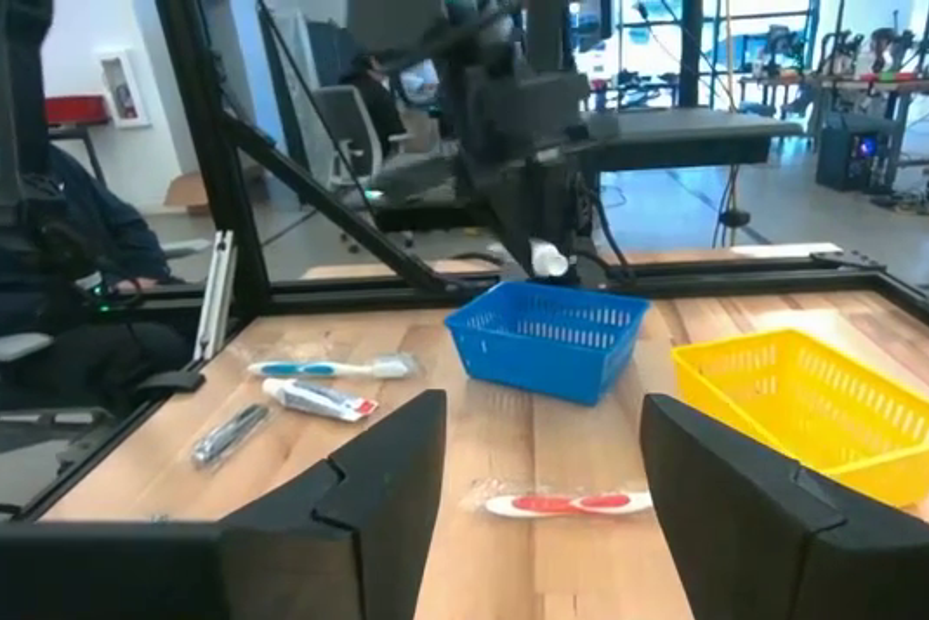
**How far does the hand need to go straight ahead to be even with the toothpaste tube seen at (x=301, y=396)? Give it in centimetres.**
Roughly 32.4cm

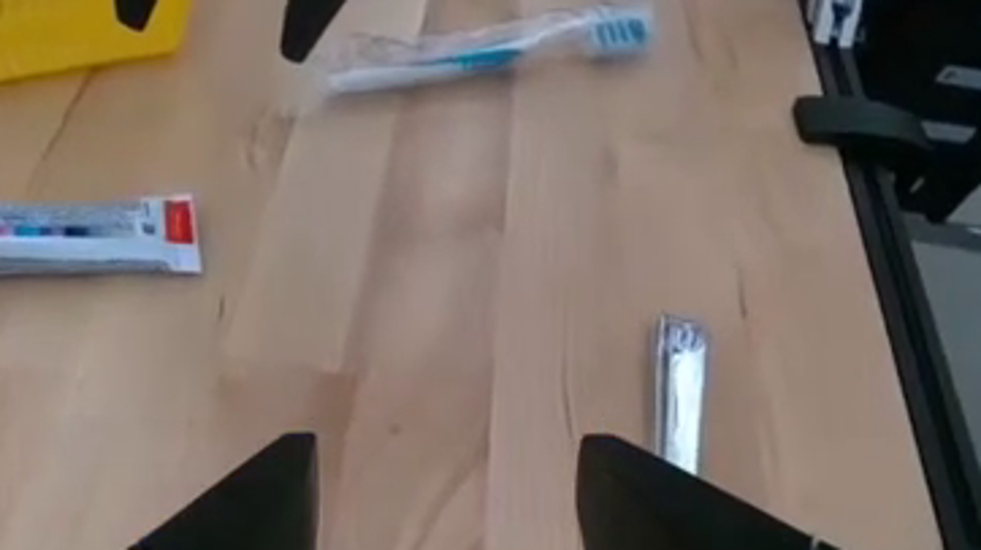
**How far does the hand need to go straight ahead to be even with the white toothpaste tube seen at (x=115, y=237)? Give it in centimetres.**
Roughly 20.3cm

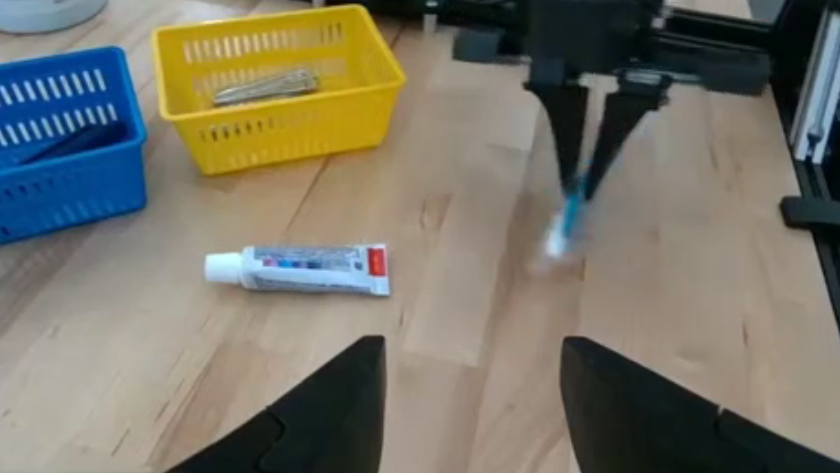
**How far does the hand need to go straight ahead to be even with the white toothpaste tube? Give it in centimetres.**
Roughly 21.3cm

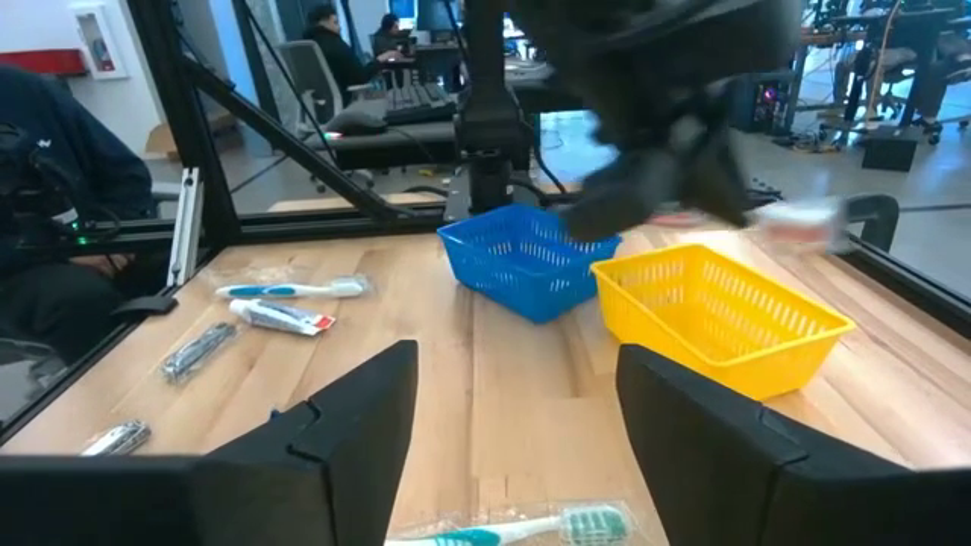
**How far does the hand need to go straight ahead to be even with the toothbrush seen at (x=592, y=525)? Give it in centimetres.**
Roughly 9.3cm

